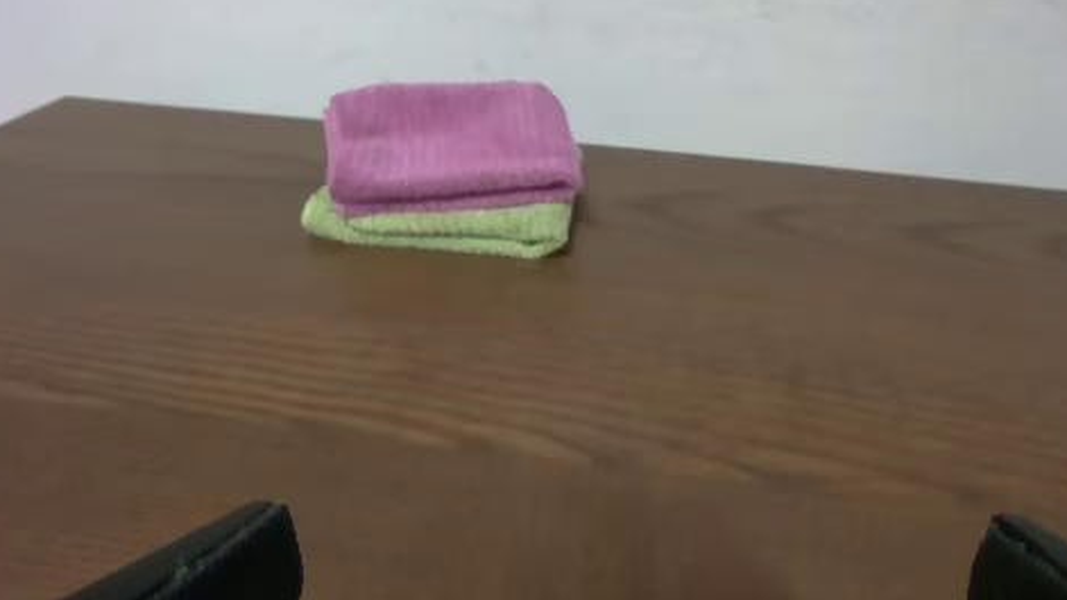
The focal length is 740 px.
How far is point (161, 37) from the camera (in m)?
0.643
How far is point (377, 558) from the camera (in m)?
0.278
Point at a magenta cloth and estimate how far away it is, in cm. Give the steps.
Location: (440, 148)
Endpoints: (330, 152), (572, 137)
Span in pixels = sqrt((572 - 330)**2 + (152 - 137)**2) = 242 px
Physical span ~ 15.1 cm
Distance = focal length * physical span / span in pixels = 740 * 15.1 / 242 = 46.2 cm
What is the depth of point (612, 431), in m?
0.341
